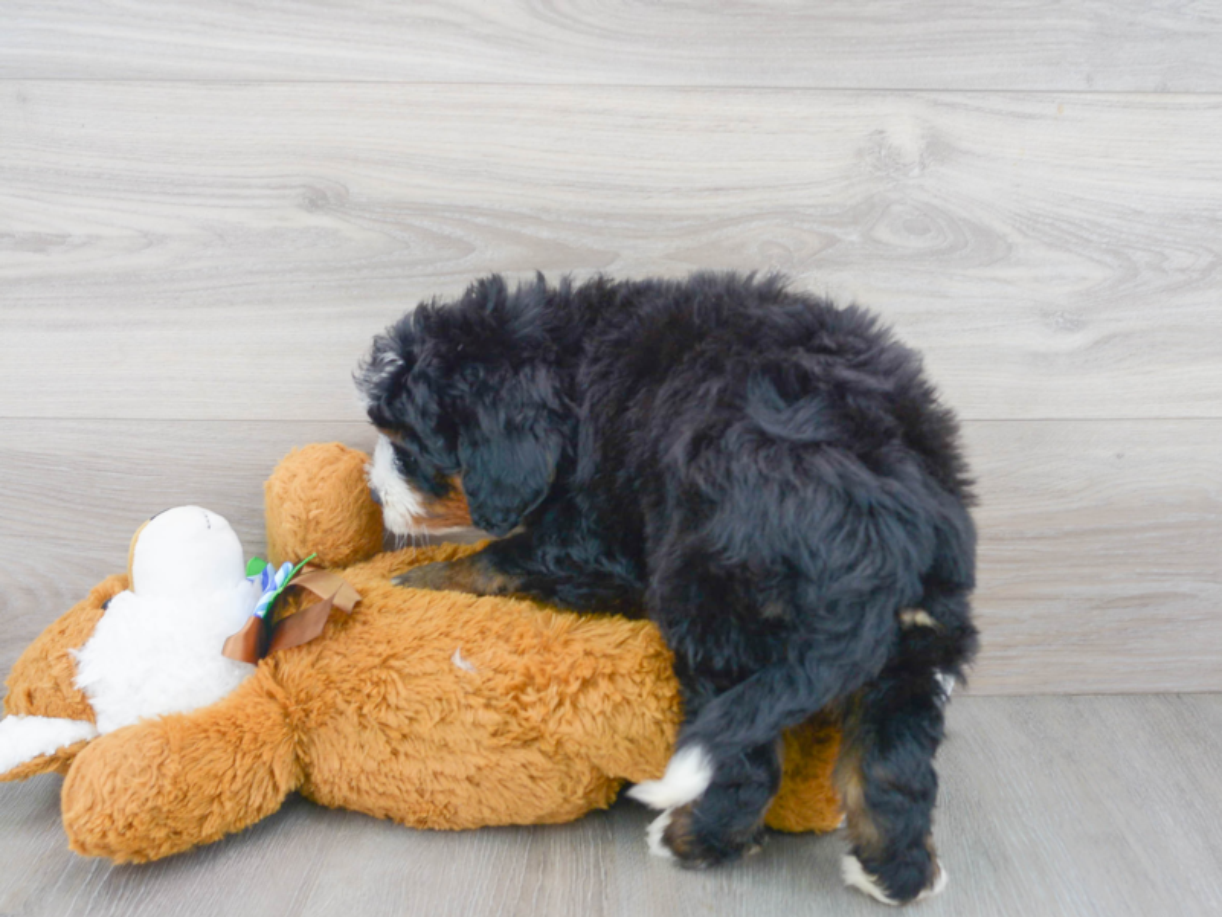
<question>What's the range from the camera to the black puppy? In mm, please. Number only.</question>
<answer>644</answer>
